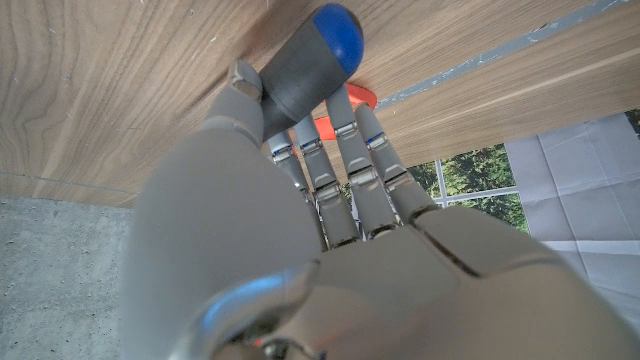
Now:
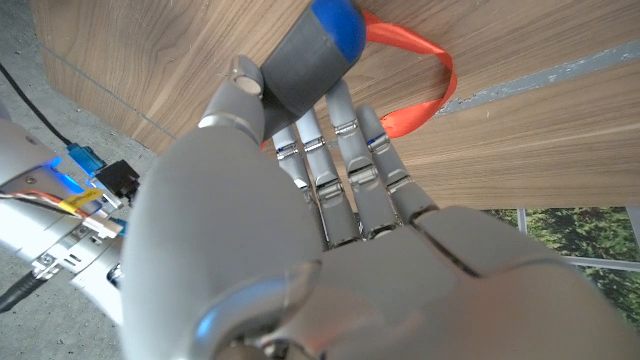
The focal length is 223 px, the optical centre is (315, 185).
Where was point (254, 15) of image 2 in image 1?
[136, 78]
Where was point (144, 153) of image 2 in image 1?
[58, 207]
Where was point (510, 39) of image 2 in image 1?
[396, 62]
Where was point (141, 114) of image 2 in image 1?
[34, 177]
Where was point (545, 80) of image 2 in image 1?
[431, 84]
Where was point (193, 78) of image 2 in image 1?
[87, 137]
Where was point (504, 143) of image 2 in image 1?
[413, 126]
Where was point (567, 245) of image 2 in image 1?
[470, 183]
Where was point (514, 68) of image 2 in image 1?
[405, 80]
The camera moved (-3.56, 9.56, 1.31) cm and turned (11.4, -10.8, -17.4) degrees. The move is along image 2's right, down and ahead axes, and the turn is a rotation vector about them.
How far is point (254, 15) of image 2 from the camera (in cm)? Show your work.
Match in image 1: (136, 78)
Lens distortion: small, but non-square pixels can throw off triangulation
Depth by eye: about 28.0 cm
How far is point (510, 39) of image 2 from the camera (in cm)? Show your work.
Match in image 1: (396, 62)
Lens distortion: small, but non-square pixels can throw off triangulation
Depth by eye: about 21.9 cm
